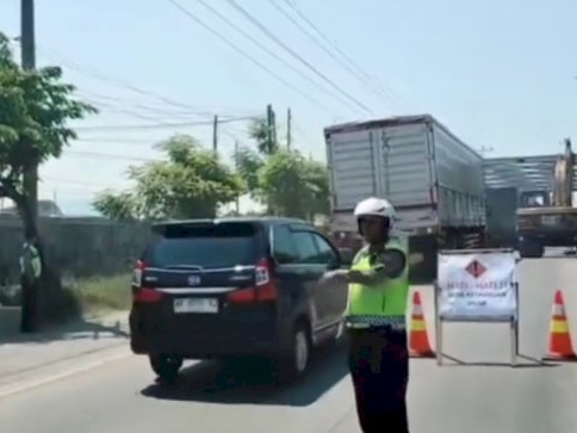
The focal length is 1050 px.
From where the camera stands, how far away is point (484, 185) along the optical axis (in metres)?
41.1

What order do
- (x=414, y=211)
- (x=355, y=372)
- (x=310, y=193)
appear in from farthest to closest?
(x=310, y=193)
(x=414, y=211)
(x=355, y=372)

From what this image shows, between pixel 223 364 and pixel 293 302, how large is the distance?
1.79 metres

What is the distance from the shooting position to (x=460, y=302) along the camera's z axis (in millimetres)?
11776

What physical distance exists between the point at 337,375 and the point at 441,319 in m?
1.51

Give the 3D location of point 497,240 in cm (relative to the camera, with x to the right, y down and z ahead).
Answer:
(898, 102, 4540)

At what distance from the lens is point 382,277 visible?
236 inches

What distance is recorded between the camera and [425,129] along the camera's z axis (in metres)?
24.3

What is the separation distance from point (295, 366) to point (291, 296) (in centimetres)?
69

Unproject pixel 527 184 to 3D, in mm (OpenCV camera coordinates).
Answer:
(11892, -1602, 52702)

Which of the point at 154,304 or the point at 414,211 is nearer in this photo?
the point at 154,304

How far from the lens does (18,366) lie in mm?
12280

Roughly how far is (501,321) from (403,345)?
5.91m

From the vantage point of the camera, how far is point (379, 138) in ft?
80.9

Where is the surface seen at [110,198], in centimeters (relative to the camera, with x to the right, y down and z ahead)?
(-445, -45, 2604)

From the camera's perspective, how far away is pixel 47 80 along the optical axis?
679 inches

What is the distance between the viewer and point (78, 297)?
1813 cm

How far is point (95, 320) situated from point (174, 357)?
23.7 feet

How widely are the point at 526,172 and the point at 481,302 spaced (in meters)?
40.0

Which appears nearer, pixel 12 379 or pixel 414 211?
pixel 12 379

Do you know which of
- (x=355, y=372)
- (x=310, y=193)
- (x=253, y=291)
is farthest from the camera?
(x=310, y=193)

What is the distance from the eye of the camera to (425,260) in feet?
86.1

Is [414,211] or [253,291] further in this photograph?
[414,211]
